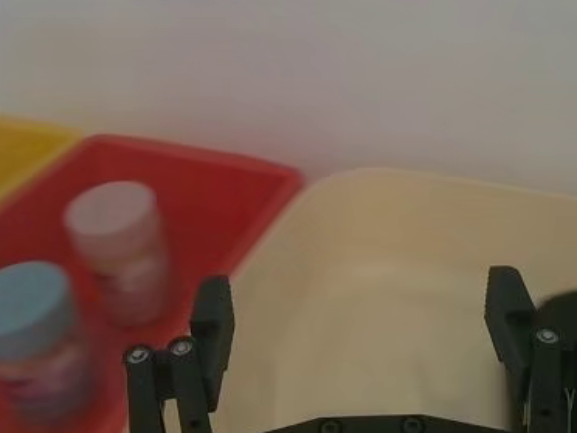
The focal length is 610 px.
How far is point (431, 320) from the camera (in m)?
0.381
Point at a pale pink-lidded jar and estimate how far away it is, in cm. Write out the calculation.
Position in the image: (115, 221)
Opposite edges: (104, 183), (136, 322)
Size in the image = √((136 - 104)² + (322 - 183)²) = 143 px
Real size ≈ 9.0 cm
Depth = focal length · real size / size in the image = 610 · 9.0 / 143 = 38.4 cm
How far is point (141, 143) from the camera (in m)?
0.439
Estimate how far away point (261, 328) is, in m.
0.354
